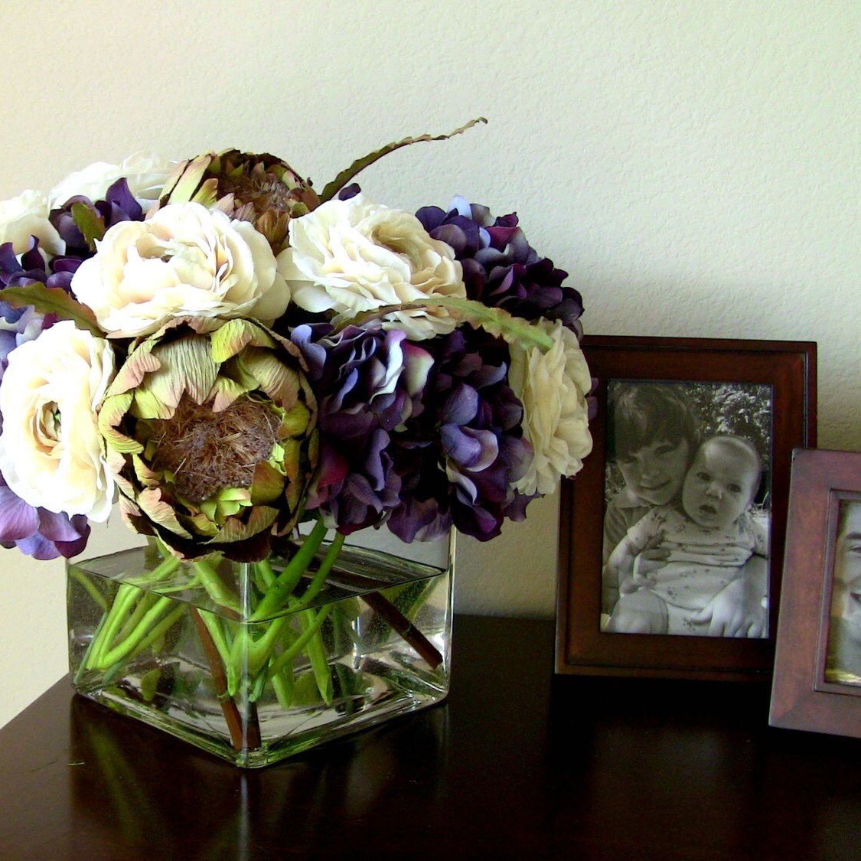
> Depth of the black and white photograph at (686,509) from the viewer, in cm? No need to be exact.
Maybe 92 cm.
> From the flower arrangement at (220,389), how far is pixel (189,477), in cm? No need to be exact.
Around 5 cm, point to point.
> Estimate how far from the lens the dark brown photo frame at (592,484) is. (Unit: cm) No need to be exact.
Somewhere near 93 cm.
